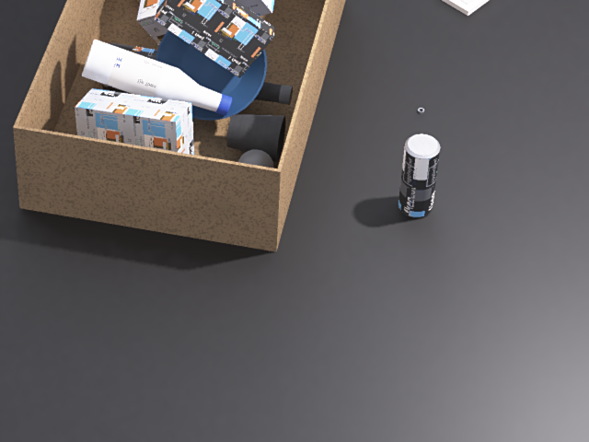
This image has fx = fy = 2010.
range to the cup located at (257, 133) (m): 3.12
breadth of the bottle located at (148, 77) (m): 0.05
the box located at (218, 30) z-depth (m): 3.10
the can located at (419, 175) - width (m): 0.05
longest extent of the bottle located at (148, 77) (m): 0.23
